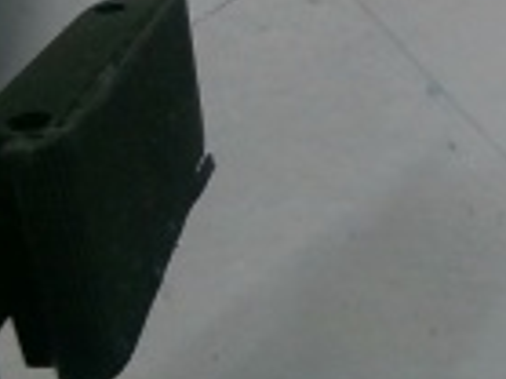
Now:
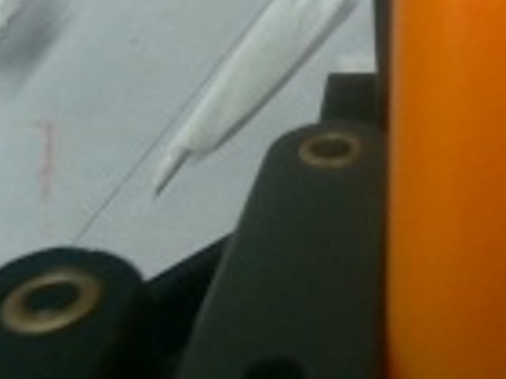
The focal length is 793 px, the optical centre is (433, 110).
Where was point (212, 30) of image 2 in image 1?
out of view
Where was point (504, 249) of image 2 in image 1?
out of view
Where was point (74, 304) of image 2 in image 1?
on the gripper
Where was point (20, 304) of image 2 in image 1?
on the gripper
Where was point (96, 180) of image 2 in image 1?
out of view
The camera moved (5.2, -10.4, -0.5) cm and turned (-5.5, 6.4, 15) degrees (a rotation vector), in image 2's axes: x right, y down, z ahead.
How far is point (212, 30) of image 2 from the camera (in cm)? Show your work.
Same point in image 1: out of view, so can't triangulate
Depth by eye ≈ 19.0 cm
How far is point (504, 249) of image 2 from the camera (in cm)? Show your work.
Same point in image 1: out of view, so can't triangulate
Depth by eye ≈ 6.1 cm
